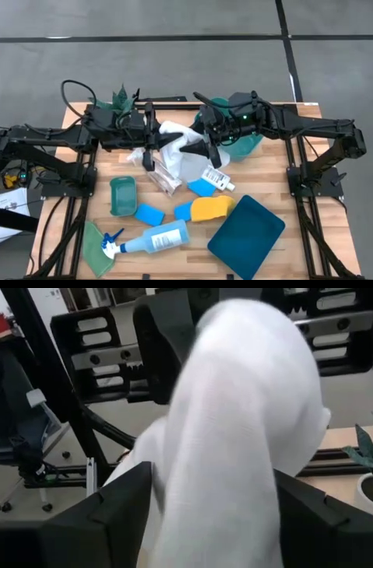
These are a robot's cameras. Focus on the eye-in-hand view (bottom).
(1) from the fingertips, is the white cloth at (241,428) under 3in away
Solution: Yes
